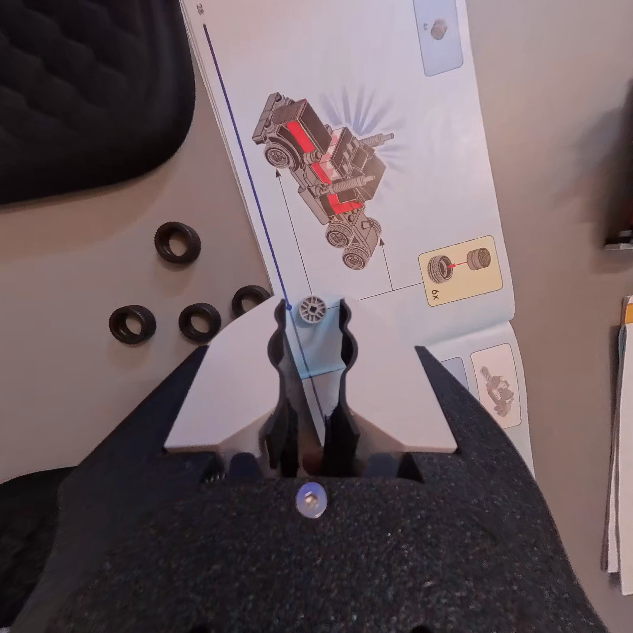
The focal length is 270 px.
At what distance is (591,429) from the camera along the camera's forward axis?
0.550ft

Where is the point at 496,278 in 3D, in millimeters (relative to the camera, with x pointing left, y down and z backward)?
(-100, -21, -148)

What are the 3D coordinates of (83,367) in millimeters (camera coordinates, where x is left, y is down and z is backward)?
(135, 29, -154)

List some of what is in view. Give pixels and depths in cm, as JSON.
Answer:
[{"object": "open instruction booklet", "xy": [359, 85], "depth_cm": 13.1}]

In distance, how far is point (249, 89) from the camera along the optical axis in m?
0.130

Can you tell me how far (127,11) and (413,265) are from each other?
16.7 centimetres

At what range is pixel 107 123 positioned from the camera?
0.115 m

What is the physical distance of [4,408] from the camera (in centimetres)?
15.8

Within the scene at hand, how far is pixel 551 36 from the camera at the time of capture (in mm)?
128

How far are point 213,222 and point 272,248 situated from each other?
34mm

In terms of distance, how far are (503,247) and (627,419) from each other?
137mm

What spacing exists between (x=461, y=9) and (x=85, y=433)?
0.995ft

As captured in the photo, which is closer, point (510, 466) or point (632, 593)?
point (510, 466)

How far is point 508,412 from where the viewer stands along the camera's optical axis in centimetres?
16.5

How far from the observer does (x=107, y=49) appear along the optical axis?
11.0 centimetres

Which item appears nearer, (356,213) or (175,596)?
(175,596)

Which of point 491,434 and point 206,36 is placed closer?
point 491,434

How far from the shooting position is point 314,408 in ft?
0.529
